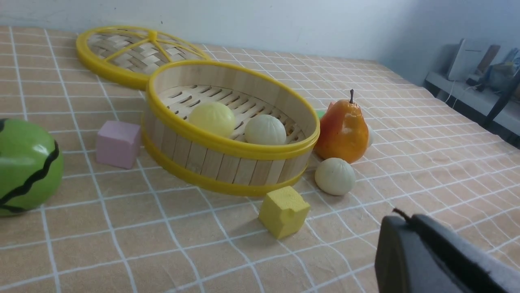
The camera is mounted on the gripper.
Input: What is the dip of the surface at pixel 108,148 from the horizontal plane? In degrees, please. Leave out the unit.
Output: 89
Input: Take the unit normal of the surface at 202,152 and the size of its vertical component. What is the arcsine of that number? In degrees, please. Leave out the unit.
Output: 4
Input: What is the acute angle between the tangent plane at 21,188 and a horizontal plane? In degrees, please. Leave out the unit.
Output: 80
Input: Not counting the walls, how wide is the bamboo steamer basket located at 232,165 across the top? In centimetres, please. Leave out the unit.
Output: 21
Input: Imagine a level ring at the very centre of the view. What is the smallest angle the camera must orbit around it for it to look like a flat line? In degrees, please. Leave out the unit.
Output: 30
